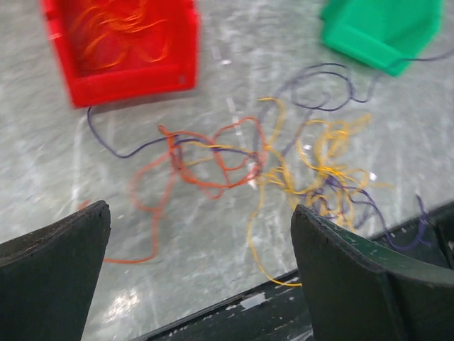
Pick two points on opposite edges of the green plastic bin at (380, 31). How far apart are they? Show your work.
True size: about 13.3 cm
Opposite edges: (322, 38), (432, 38)
Apparent size = 432 - 322 = 110 px
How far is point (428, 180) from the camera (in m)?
0.44
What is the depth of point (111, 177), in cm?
30.4
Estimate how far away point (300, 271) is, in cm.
13.3
